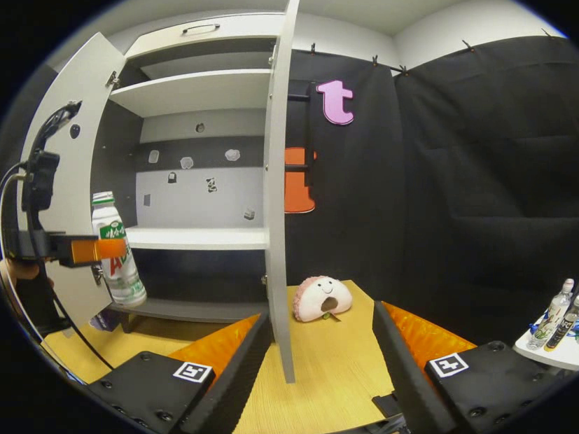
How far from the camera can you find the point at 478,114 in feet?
1.973

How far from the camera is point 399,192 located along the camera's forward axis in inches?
39.34

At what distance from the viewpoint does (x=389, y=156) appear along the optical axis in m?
0.974

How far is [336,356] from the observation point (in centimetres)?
49.4

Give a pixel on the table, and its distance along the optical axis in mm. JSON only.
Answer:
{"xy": [327, 372], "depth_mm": 431}

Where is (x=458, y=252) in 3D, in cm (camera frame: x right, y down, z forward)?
(72.4, 17.8, 76.1)

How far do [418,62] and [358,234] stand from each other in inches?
52.00

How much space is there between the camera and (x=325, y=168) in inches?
36.59

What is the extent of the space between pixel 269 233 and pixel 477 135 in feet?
3.244

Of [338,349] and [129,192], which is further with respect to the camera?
[129,192]

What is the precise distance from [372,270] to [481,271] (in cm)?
53.7

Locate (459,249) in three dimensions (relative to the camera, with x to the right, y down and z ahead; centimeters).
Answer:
(72.7, 16.3, 75.6)

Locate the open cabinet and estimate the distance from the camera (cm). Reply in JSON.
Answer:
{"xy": [194, 168], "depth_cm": 69.9}

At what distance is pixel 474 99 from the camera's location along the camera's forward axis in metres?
0.596

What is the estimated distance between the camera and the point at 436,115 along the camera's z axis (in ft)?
2.653

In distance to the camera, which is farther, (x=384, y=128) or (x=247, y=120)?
(x=384, y=128)

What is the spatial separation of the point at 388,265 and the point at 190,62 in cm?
130.4

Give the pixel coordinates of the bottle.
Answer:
[122, 276]

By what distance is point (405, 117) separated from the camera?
38.37 inches

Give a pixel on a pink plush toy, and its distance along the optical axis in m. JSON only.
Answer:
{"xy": [322, 298], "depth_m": 0.685}

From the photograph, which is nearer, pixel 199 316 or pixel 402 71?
pixel 199 316
